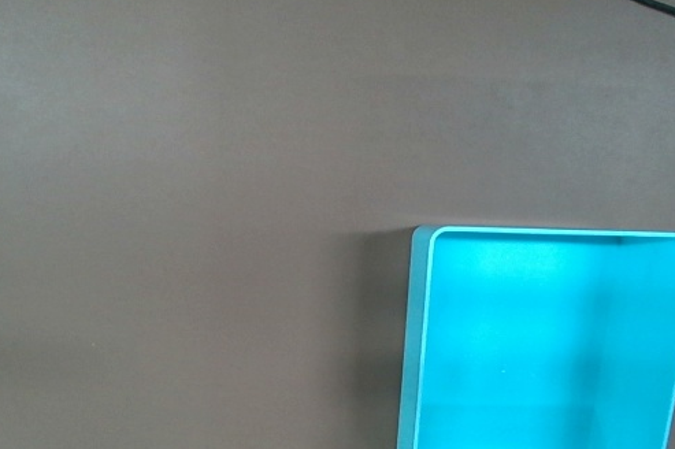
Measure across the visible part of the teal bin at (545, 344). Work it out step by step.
Actual size: about 25.1 cm
Edge pixels: (402, 385), (674, 405)
Apparent size = sqrt((674 - 402)^2 + (405 - 385)^2) = 273 px
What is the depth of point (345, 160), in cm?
51.7
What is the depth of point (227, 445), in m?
0.575
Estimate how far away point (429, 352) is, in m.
0.566
